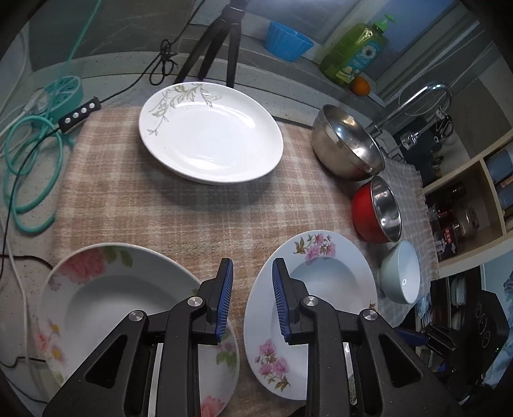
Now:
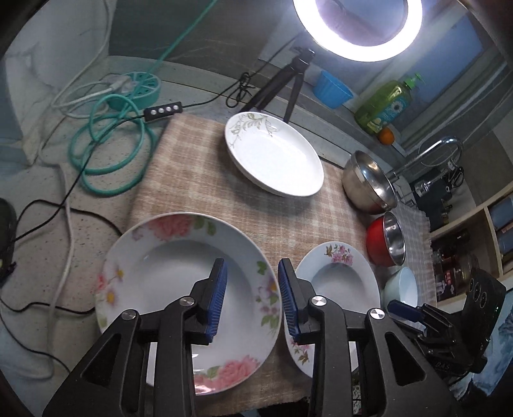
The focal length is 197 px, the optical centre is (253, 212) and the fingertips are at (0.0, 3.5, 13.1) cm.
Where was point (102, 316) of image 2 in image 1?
[56, 373]
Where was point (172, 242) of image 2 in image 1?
[91, 283]
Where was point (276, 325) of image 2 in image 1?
[234, 363]
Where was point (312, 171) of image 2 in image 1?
[269, 140]
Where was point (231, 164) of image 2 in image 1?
[151, 158]
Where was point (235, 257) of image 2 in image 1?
[164, 286]
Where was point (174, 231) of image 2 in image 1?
[88, 271]
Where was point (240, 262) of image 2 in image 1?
[173, 292]
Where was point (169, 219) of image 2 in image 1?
[77, 259]
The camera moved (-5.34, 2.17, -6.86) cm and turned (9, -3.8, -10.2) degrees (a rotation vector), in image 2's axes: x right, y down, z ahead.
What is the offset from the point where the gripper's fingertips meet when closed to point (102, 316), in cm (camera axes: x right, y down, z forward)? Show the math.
Match in image 1: (56, 373)
Lens distortion: too large to triangulate
Depth by eye ≈ 10.8 cm
Right of the camera ≈ -12.3 cm
Down from the camera ≈ 8.5 cm
Offset = (right, down, depth) − fingertips = (-12.3, 8.5, 10.8) − (0.0, 3.5, 13.1) = (-12.3, 5.0, -2.3) cm
Between the fingers? no
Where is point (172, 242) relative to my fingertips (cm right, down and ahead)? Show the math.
Match in image 1: (91, 283)
Lens distortion: too large to triangulate
Depth by eye ≈ 17.9 cm
Right of the camera ≈ -7.9 cm
Down from the camera ≈ 2.9 cm
Offset = (right, down, depth) − fingertips = (-7.9, 2.9, 17.9) − (0.0, 3.5, 13.1) = (-7.9, -0.6, 4.8) cm
Between the fingers? no
